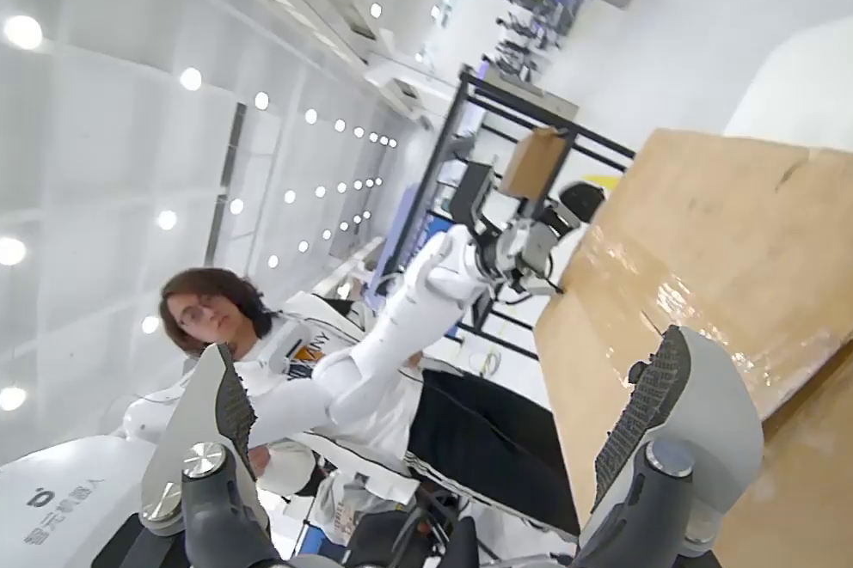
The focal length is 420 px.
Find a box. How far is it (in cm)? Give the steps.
Location: (536, 156)
Opposite edges: (518, 197), (549, 127)
Apparent size = √((549 - 518)² + (197 - 127)²) = 77 px
Actual size ≈ 22.4 cm
Distance = focal length × actual size / apparent size = 420 × 22.4 / 77 = 122.2 cm
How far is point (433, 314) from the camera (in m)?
0.675
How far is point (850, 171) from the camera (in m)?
0.165
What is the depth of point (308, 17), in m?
3.476
